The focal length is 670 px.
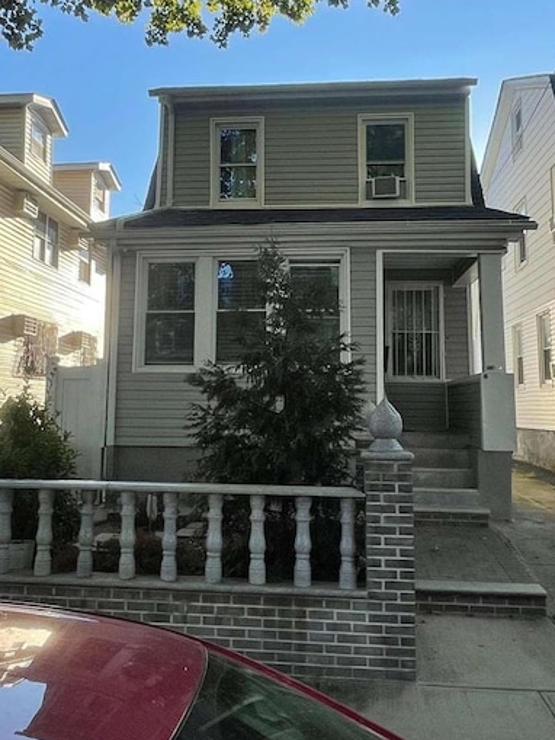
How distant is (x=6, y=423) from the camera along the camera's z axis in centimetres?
531

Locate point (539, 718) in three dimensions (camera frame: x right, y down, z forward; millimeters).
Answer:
(1387, 1841, 3843)

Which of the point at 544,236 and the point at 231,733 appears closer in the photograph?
the point at 231,733

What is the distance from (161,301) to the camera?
9.34 m

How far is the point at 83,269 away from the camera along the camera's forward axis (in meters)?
17.0

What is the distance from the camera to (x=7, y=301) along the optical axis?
12.6 m

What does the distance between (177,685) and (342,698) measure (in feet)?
10.0

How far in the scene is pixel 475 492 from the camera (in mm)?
8015

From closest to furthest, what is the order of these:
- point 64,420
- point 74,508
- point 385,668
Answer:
point 385,668, point 74,508, point 64,420

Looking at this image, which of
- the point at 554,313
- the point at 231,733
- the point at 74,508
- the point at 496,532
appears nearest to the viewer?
the point at 231,733

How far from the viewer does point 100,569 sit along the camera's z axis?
4715 mm

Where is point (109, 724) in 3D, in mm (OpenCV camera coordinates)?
(-269, 558, 1103)

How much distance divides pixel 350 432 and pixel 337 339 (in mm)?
687

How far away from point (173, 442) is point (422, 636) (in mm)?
4895

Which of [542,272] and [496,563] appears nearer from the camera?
[496,563]

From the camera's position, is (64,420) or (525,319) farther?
(525,319)

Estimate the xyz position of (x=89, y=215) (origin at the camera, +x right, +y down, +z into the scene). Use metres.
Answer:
(-4.80, -3.94, 16.52)

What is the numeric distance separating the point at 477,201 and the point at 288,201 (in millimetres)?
2788

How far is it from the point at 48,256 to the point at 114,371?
6.80 metres

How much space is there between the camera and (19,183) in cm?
1242

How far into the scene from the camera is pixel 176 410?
912 centimetres

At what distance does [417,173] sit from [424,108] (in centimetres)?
102

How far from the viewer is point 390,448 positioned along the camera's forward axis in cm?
427
